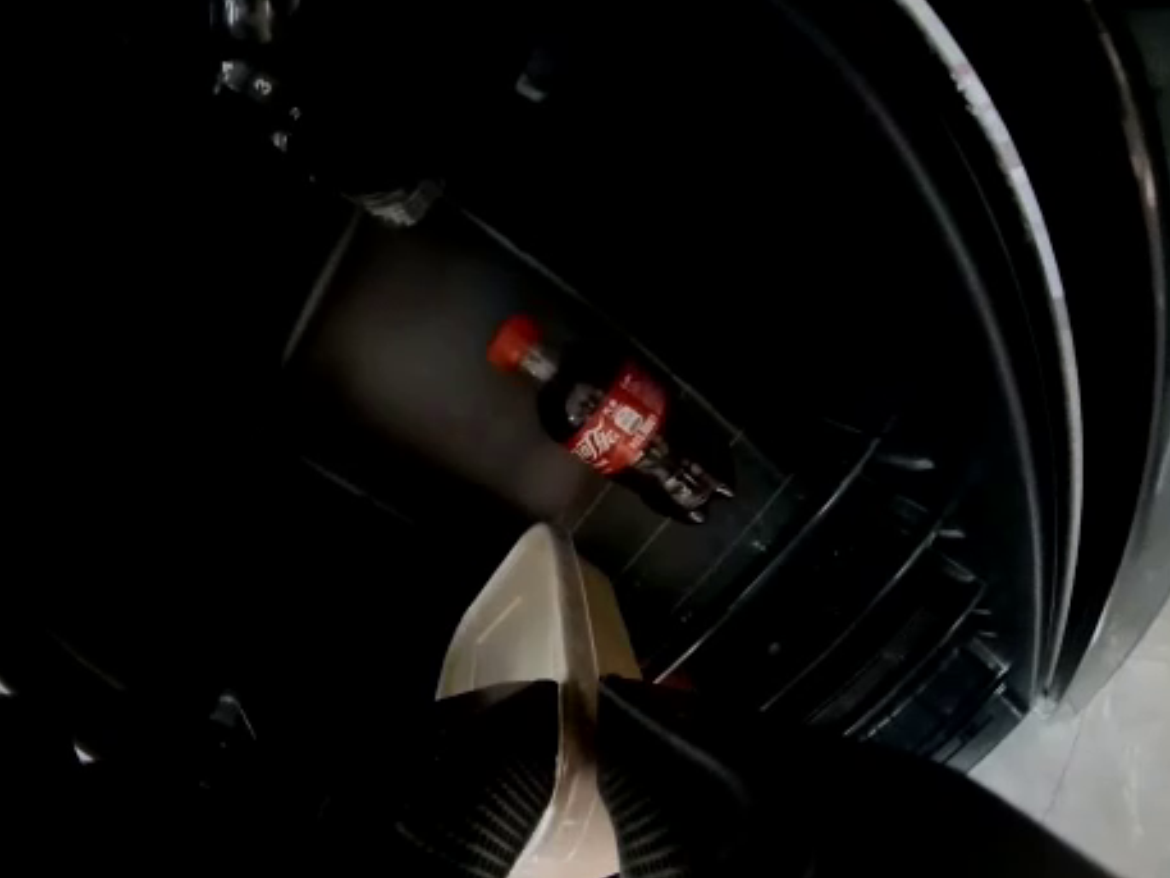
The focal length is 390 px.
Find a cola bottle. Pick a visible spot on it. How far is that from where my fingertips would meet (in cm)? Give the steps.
Where the fingertips would meet: at (554, 671), depth ≈ 10.7 cm
Cola bottle: at (605, 408), depth ≈ 19.3 cm
Forward = object depth − fingertip depth = 19.3 − 10.7 = 8.6 cm
Right of the fingertips ≈ 2.1 cm
Down from the fingertips ≈ -9.4 cm
Straight-line distance = √(forward² + right² + down²) = √(8.6² + 2.1² + (-9.4)²) = 12.9 cm
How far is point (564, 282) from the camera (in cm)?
32.6
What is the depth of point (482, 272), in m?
0.319
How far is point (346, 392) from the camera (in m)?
0.354
